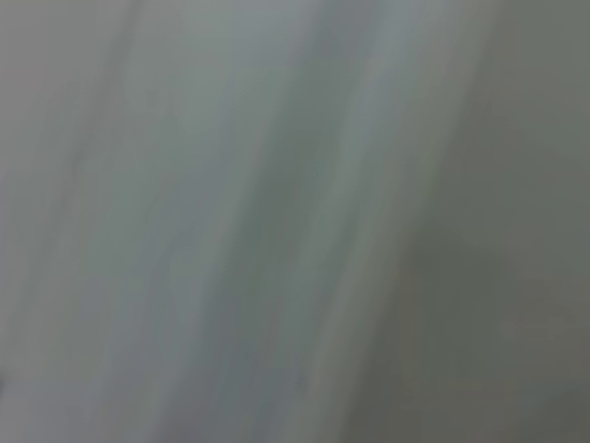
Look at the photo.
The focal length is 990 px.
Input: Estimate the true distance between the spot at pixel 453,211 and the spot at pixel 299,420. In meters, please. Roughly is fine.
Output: 0.4
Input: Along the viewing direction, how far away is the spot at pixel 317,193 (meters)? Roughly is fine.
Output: 1.2
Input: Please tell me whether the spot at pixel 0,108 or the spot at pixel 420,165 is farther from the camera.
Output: spot at pixel 420,165
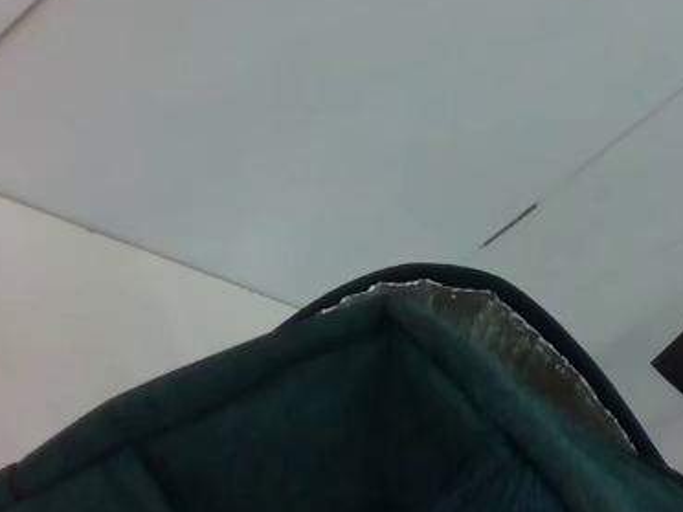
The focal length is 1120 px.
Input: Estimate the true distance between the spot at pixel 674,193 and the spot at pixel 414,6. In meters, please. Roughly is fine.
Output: 0.3
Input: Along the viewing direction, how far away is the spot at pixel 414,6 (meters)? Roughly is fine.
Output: 0.5
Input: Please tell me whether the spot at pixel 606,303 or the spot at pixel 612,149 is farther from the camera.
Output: spot at pixel 606,303
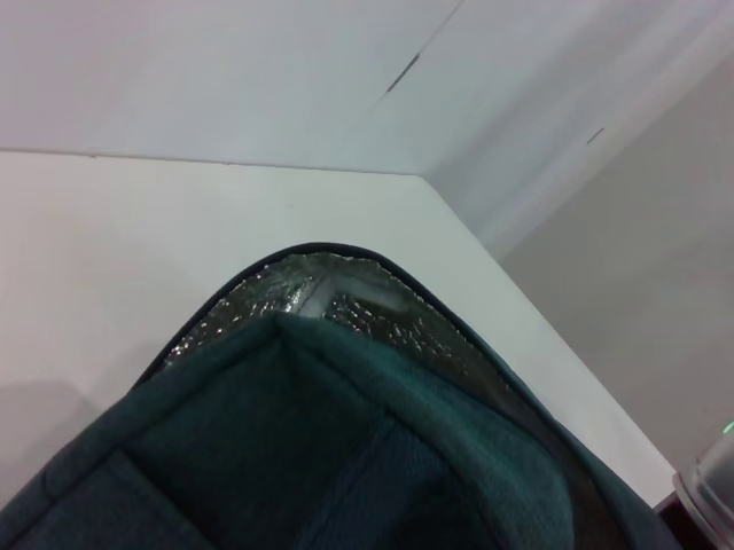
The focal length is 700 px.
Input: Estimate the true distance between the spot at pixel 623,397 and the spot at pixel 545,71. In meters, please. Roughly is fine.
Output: 0.9
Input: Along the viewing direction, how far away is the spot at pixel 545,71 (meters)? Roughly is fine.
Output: 0.8
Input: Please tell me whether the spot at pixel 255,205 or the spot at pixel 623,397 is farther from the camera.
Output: spot at pixel 623,397
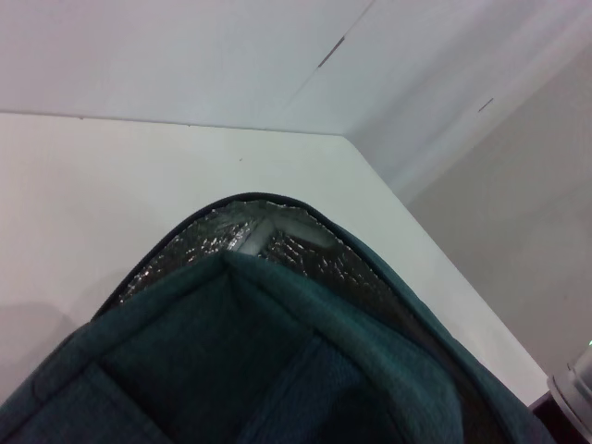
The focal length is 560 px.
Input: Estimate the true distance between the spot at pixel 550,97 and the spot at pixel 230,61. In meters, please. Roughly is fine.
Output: 1.2
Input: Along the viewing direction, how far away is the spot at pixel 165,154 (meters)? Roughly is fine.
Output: 0.5
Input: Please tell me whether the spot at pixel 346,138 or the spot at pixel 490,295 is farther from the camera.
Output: spot at pixel 490,295
